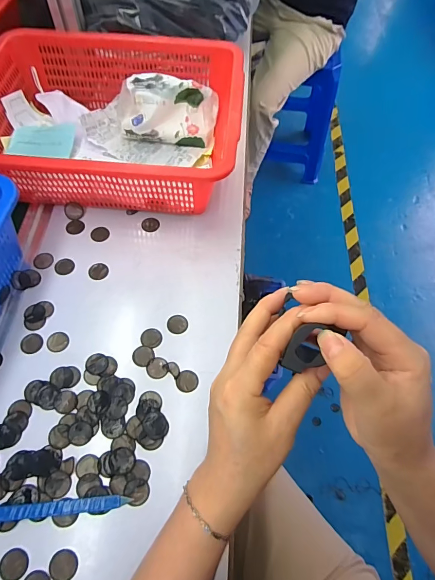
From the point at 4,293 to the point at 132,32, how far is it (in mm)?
474

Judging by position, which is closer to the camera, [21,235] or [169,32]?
[21,235]

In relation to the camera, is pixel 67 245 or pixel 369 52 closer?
pixel 67 245

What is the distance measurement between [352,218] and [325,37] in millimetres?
630

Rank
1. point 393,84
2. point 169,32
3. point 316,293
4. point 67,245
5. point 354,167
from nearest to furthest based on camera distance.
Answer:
point 316,293 < point 67,245 < point 169,32 < point 354,167 < point 393,84

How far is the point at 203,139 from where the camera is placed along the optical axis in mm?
608

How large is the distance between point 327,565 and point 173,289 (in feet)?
1.350

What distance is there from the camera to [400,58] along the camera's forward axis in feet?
6.906

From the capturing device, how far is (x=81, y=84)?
65.5 centimetres

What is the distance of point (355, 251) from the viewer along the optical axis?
1.448 metres

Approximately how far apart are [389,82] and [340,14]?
3.205ft

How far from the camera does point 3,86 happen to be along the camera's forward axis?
22.94 inches

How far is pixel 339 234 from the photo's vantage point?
4.840 ft

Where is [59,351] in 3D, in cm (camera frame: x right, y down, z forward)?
(-20.2, 7.9, 44.8)

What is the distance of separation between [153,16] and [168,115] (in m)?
0.198

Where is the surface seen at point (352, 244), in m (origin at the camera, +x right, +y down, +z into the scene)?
(0.530, -0.175, 1.456)

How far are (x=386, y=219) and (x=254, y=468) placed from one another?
1.504 metres

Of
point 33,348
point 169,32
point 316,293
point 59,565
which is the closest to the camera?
point 316,293

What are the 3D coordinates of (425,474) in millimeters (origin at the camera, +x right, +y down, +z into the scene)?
(140, 124, 237)

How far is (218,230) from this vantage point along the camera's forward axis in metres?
0.559

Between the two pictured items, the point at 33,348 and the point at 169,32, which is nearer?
the point at 33,348

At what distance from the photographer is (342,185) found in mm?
1618

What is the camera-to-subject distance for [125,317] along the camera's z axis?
18.78 inches
